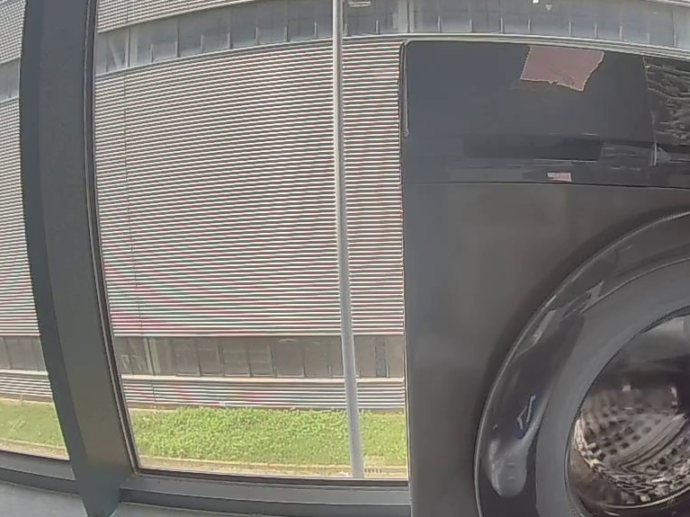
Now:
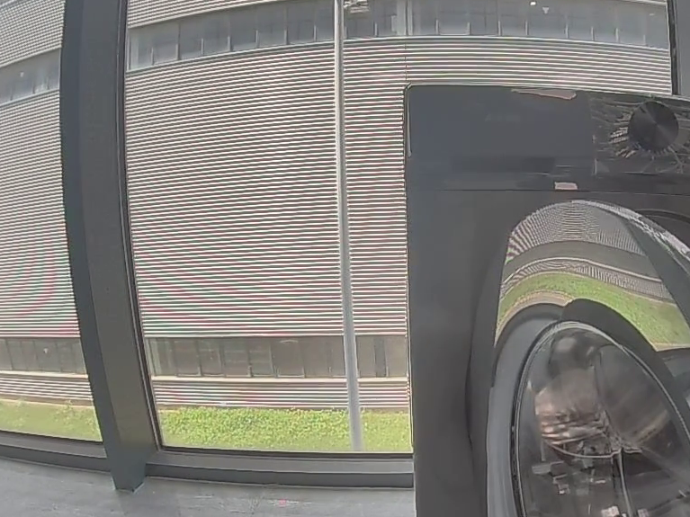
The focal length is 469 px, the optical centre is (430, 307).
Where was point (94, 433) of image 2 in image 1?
[65, 453]
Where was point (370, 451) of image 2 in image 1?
[361, 472]
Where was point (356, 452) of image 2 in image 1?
[348, 472]
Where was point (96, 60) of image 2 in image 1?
[61, 50]
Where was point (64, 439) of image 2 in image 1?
[37, 457]
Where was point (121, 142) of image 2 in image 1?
[91, 134]
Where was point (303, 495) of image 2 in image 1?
out of view
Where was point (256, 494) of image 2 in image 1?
out of view
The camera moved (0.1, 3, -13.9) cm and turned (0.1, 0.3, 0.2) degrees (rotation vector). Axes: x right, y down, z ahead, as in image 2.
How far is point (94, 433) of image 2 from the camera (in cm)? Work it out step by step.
Same point in image 1: (65, 453)
Lens distortion: too large to triangulate
Depth ≈ 120.4 cm
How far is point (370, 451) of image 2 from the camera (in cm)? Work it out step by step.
Same point in image 1: (361, 472)
Lens distortion: too large to triangulate
Depth ≈ 121.8 cm
